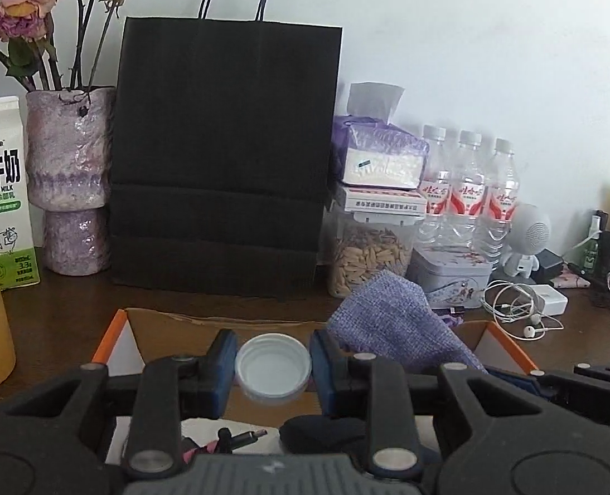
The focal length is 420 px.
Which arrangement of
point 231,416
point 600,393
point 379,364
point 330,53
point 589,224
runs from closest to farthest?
point 379,364, point 600,393, point 231,416, point 330,53, point 589,224

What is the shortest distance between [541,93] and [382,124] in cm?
35.7

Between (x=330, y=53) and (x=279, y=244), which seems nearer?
(x=330, y=53)

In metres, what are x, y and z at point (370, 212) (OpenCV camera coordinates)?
(0.072, -0.038, 0.451)

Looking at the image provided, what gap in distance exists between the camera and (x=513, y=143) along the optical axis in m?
0.606

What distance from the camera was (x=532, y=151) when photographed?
614 mm

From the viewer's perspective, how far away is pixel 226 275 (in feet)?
1.642

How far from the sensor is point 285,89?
437 mm

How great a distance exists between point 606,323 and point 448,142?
384 mm

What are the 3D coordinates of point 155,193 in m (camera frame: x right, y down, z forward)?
(-0.175, -0.063, 0.463)

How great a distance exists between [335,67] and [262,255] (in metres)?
0.234

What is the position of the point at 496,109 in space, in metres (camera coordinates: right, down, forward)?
(0.305, -0.213, 0.582)

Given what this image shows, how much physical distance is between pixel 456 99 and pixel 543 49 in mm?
202

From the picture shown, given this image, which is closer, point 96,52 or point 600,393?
point 600,393

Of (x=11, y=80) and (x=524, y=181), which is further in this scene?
(x=524, y=181)

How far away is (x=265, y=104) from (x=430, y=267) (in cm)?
28.5

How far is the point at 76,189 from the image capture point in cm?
43.8

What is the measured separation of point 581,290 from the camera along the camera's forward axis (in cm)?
63.5

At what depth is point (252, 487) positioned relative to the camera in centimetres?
5.4

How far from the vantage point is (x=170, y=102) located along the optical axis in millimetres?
433

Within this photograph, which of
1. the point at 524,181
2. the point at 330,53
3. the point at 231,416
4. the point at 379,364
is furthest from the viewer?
the point at 524,181

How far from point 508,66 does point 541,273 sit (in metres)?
0.344

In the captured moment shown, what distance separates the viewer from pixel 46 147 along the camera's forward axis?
408 millimetres
